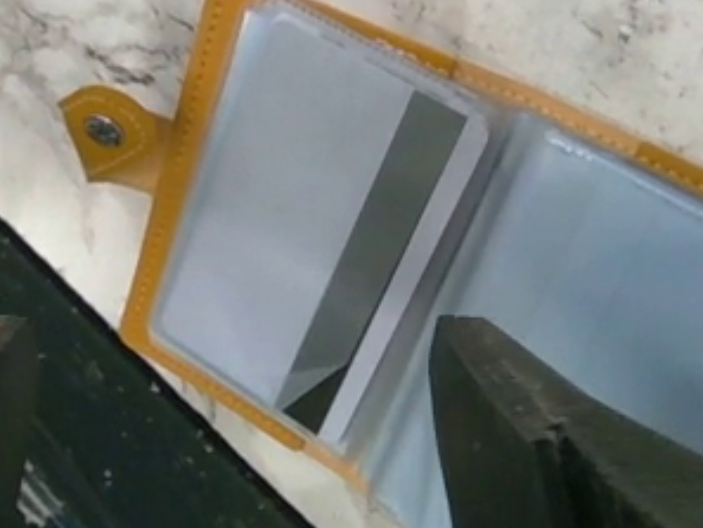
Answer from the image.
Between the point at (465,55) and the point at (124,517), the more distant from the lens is the point at (124,517).
